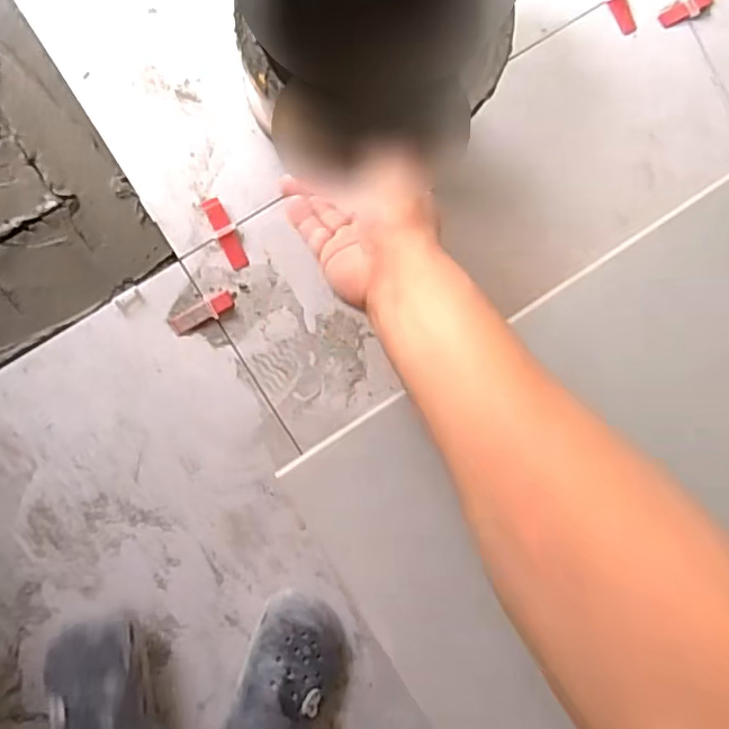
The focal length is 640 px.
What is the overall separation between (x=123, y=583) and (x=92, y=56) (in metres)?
0.617

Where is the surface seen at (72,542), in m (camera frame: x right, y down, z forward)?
(-0.341, 0.199, 0.759)

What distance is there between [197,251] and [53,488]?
0.319 metres

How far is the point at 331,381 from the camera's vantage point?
808 millimetres

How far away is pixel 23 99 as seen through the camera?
0.665 m

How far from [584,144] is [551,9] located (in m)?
0.180

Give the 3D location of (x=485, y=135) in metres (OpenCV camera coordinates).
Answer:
(0.156, -0.303, 0.809)

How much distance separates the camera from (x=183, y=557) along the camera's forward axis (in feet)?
2.617

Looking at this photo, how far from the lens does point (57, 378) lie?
0.721 m

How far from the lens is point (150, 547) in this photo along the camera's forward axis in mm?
783

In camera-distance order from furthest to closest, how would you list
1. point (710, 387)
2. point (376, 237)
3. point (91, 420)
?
point (91, 420) > point (710, 387) > point (376, 237)

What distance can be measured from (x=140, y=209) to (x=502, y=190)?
459mm

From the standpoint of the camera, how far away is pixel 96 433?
0.745 metres

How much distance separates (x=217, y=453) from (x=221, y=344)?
13.1 centimetres

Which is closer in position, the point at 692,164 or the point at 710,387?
the point at 710,387

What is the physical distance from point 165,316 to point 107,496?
0.722 feet

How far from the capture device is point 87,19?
2.195 ft

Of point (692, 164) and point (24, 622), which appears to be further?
point (692, 164)

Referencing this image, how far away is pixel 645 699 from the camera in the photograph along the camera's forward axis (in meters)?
0.247

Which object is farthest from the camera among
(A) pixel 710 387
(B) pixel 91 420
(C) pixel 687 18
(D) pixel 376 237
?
(C) pixel 687 18

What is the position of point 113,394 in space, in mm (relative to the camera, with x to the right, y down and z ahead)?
(-295, 30, 741)

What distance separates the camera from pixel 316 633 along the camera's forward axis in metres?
0.805
